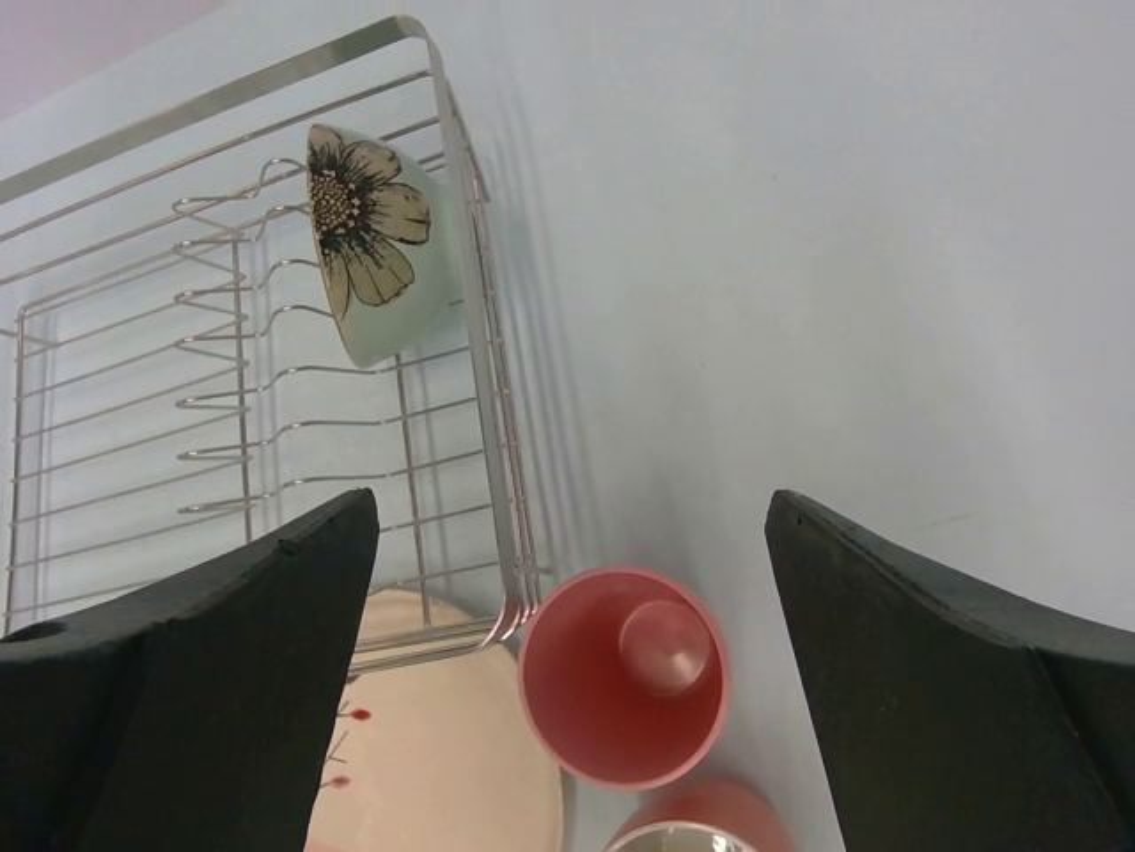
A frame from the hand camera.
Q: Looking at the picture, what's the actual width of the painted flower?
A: 2 in
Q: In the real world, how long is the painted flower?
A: 3 in
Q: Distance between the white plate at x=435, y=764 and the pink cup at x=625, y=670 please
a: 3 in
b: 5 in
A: b
